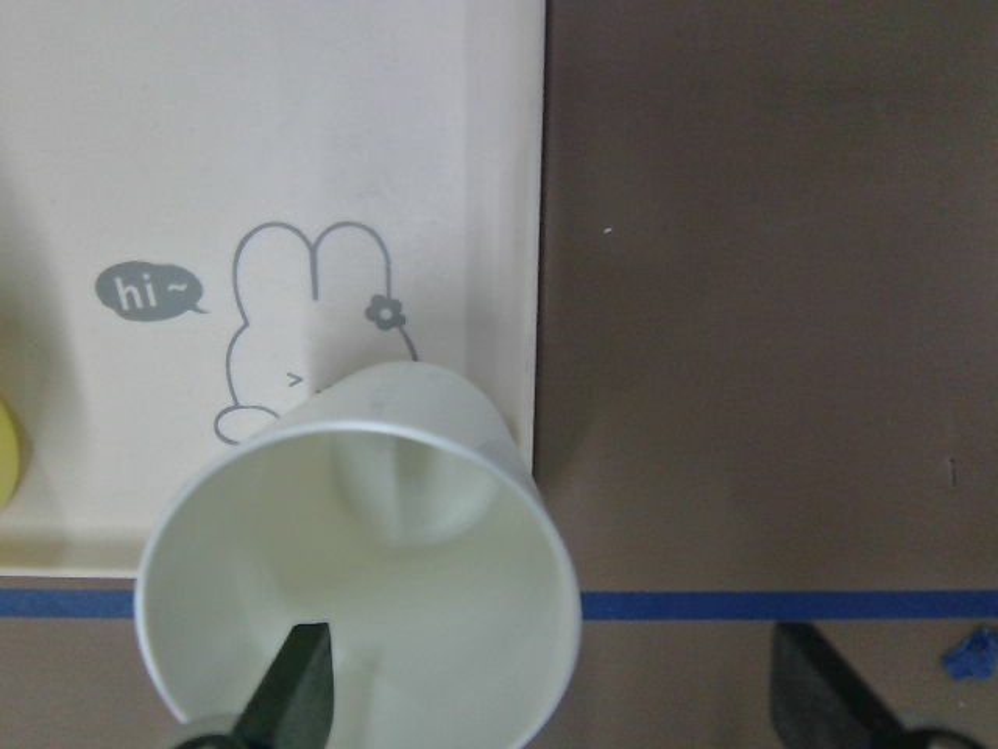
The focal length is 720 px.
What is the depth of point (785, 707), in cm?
13.9
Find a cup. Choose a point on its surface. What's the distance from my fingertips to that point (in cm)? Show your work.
Where the fingertips would meet: pixel (559, 637), depth: about 16.0 cm
Cup: pixel (382, 515), depth: about 21.2 cm
Forward = object depth - fingertip depth = 21.2 - 16.0 = 5.2 cm
Right of the fingertips: about -4.8 cm
Down from the fingertips: about -1.7 cm
Straight-line distance = sqrt(forward^2 + right^2 + down^2) = sqrt(5.2^2 + (-4.8)^2 + (-1.7)^2) = 7.3 cm
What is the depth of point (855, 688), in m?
0.118
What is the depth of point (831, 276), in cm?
19.5
